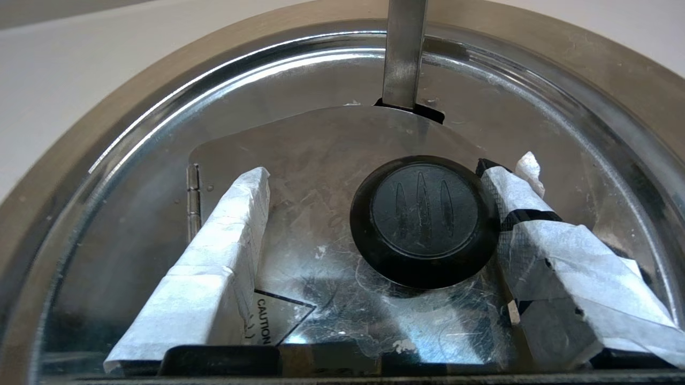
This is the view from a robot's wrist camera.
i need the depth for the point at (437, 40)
The depth is 16.1 centimetres.

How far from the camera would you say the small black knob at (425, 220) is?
9.9 centimetres from the camera.

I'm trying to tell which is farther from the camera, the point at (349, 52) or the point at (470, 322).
The point at (349, 52).

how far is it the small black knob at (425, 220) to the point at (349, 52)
11.1 centimetres

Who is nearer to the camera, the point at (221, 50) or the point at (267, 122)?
That's the point at (267, 122).

